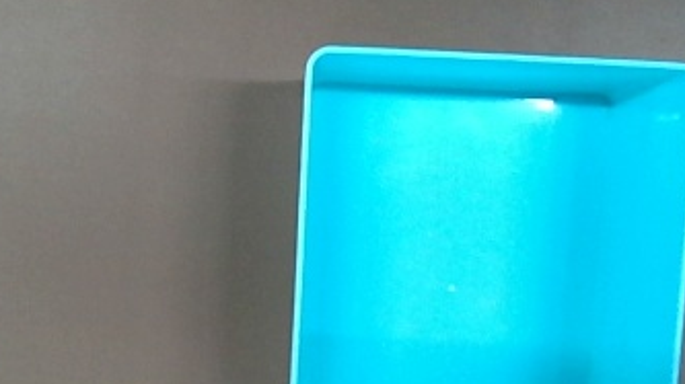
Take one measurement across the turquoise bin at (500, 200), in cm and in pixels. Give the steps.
Actual span ≈ 25.0 cm
Edges: (297, 300), (682, 320)
Span in the image = √((682 - 297)² + (320 - 300)²) = 386 px
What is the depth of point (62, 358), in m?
0.596
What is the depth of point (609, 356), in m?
0.554
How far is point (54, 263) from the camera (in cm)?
59.0
